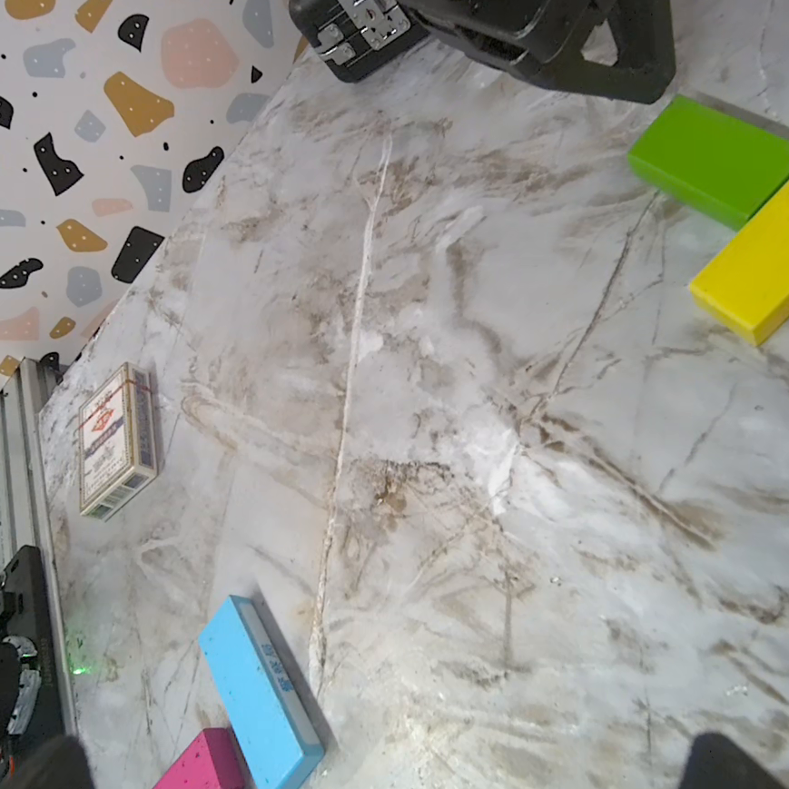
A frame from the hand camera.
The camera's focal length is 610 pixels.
How far back from the lens is the green block located at (x=721, y=163)? In mm, please. About 228 mm
What's the real length of the green block located at (x=721, y=163), longest dimension? In mm, please. About 57 mm
